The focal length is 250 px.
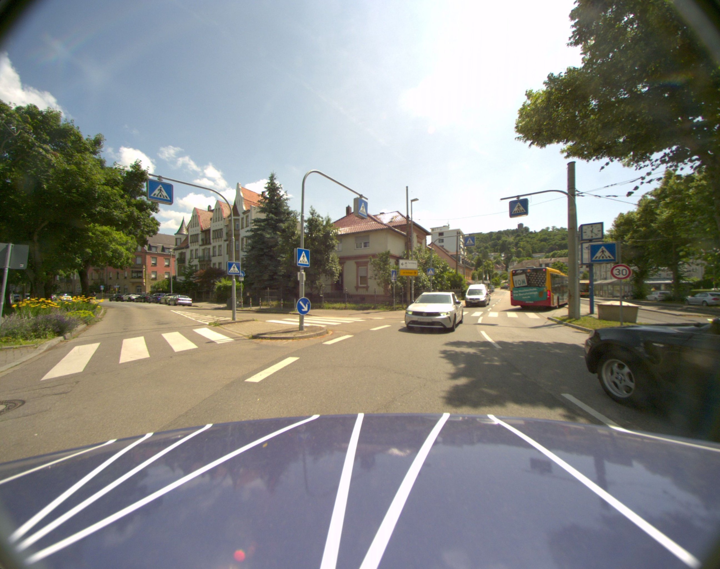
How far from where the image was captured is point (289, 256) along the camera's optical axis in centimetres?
2238

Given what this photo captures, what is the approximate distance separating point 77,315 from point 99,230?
1027 cm

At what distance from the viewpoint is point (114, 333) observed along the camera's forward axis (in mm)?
10332

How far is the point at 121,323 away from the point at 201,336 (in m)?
8.52

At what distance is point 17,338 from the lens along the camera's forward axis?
7.65 m

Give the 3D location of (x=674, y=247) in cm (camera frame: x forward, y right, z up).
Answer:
(2819, 3494, 449)

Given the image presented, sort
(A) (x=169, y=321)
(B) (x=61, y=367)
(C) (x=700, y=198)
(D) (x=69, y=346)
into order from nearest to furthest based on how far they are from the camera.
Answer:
(B) (x=61, y=367) < (C) (x=700, y=198) < (D) (x=69, y=346) < (A) (x=169, y=321)

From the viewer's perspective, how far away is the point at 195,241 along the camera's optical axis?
2031 inches

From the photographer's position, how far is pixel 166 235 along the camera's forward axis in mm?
69283

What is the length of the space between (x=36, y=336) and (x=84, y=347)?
6.39ft

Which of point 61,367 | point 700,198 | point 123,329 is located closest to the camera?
point 61,367

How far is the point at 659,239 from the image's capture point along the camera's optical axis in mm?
28571

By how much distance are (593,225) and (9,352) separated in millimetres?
25225

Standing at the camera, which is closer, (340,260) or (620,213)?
(340,260)

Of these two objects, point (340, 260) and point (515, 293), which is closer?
point (515, 293)

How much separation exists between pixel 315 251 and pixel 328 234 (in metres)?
1.82

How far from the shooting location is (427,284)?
2369cm

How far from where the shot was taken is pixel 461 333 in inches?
377

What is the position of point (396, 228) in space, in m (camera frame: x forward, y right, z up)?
(28.62, 4.01, 6.66)

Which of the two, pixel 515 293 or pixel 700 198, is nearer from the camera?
pixel 700 198

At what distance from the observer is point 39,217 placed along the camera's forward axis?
41.6 ft

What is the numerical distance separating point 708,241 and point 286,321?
1530 centimetres

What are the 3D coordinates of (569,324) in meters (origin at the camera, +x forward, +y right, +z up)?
(11.22, 9.23, -1.66)
